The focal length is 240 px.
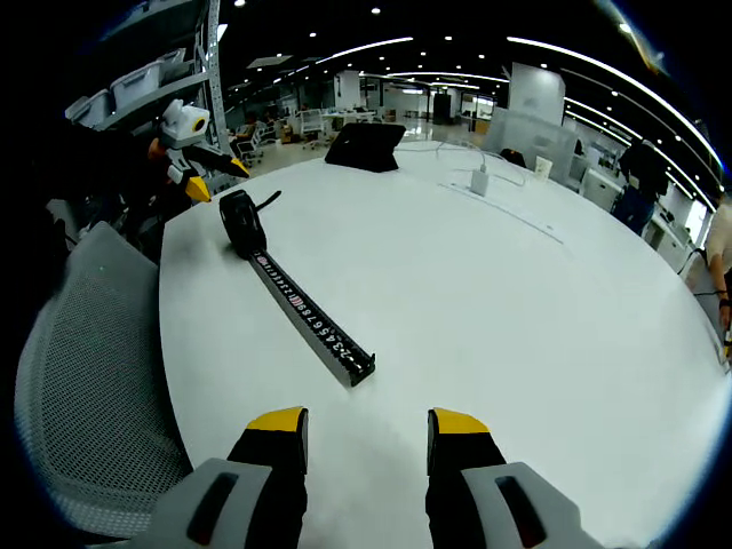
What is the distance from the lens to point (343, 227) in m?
0.344

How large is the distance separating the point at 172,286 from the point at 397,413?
1.113 ft

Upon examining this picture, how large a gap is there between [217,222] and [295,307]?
0.315 m

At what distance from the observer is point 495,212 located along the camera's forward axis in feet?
1.292

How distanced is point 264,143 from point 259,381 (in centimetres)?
495.9

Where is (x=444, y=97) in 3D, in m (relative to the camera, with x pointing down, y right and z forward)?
(-4.584, 1.829, 4.208)

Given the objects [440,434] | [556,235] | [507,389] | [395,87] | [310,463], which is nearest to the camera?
[440,434]

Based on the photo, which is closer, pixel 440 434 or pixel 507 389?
pixel 440 434

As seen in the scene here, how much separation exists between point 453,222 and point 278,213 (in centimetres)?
29.6

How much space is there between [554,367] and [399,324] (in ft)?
0.534

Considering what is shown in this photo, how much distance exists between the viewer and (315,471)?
0.424 ft

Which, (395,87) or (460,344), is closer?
(460,344)

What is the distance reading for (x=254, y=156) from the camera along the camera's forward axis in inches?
127.71

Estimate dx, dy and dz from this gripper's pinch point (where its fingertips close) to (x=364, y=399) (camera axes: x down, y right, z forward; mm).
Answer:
(21, -6, 45)

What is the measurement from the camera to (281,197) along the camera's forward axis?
444mm

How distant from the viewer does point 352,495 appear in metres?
0.118

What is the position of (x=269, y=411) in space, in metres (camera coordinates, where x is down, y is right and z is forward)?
(0.094, -0.076, 0.161)

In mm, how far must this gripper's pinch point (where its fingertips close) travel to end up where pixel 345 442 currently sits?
53

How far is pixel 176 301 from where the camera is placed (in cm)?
24.9

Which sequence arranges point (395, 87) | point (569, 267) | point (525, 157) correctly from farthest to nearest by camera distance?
point (395, 87) → point (525, 157) → point (569, 267)

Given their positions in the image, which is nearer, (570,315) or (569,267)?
(570,315)

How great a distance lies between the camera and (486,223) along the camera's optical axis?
35.9 centimetres

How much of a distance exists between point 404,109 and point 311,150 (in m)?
2.943

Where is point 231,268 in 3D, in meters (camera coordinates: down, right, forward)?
(-0.030, -0.182, 0.289)

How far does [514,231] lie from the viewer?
347mm

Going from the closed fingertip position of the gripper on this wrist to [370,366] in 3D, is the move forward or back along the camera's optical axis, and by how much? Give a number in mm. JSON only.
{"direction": "forward", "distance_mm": 54}

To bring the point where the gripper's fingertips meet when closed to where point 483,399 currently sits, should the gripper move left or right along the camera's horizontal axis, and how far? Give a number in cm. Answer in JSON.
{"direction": "right", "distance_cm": 8.8}
